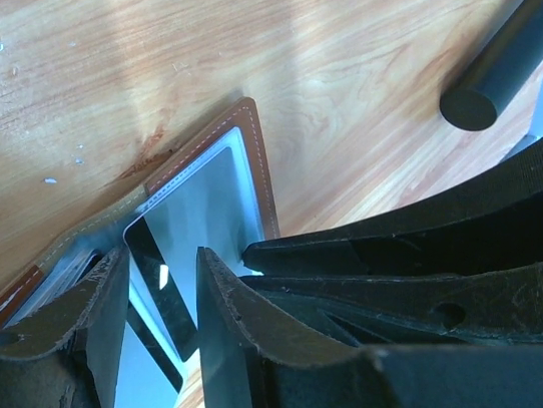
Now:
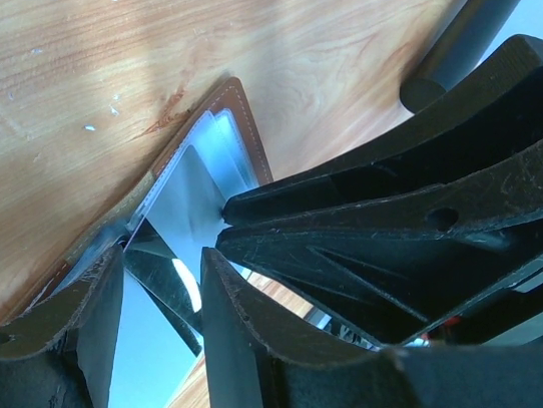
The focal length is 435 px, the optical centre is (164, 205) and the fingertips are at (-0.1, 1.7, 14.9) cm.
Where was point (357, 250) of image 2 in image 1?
[364, 321]
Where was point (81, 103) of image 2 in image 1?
[38, 156]
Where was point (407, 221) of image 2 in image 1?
[413, 308]
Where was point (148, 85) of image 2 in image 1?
[119, 129]
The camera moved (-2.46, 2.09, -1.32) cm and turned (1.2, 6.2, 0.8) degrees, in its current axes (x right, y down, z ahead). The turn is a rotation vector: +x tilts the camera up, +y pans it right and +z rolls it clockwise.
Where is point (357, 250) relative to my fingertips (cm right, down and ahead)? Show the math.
Same point in image 1: (364, 321)
Lens distortion: small
Without the rotation = (364, 321) rotated by (-1.2, -6.2, -0.8) degrees = (312, 323)
Parallax in y = 323 - 250 = 73 px
Pixels from centre = 323 - 205 = 118 px
Depth = (focal length · move down - pixels from centre · move ahead) / parallax = (435 · 2.09 - 118 · (-1.32)) / 73 = (909.15 - (-155.76)) / 73 = 1064.91 / 73 = 14.6 cm
Right of the camera = (x - centre x) · depth / focal length = (357 - 164) · 14.6 / 435 = 6.5 cm
Down from the camera = (y - centre y) · depth / focal length = (250 - 205) · 14.6 / 435 = 1.5 cm
Offset = (right, down, depth) - fingertips = (6.5, 1.5, 14.6) - (-0.1, 1.7, 14.9) = (6.6, -0.2, -0.3) cm
Between the fingers? no
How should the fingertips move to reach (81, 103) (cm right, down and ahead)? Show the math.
Same point in image 1: (38, 156)
Lens distortion: small
Without the rotation = (38, 156) rotated by (-1.2, -6.2, -0.8) degrees = (-15, 166)
Parallax in x = -15 - 81 = -96 px
Pixels from centre = -15 - 164 = -179 px
Depth = (focal length · move right - pixels from centre · move ahead) / parallax = (435 · (-2.46) - (-179) · (-1.32)) / (-96) = (-1070.1 - 236.28) / (-96) = -1306.38 / (-96) = 13.6 cm
Right of the camera = (x - centre x) · depth / focal length = (81 - 164) · 13.6 / 435 = -2.6 cm
Down from the camera = (y - centre y) · depth / focal length = (103 - 205) · 13.6 / 435 = -3.2 cm
Offset = (right, down, depth) - fingertips = (-2.6, -3.2, 13.6) - (-0.1, 1.7, 14.9) = (-2.5, -4.9, -1.3) cm
Between the fingers? no
